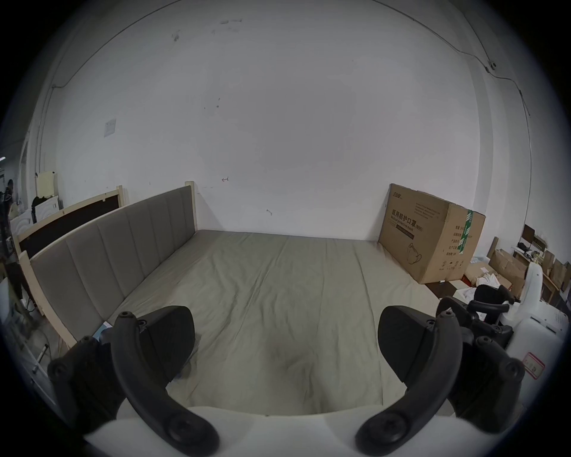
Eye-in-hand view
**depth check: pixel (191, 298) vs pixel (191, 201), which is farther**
Pixel (191, 201)

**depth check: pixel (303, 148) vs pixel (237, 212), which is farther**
Pixel (237, 212)

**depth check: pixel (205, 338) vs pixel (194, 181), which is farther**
Pixel (194, 181)

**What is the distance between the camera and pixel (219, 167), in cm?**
109.3 cm

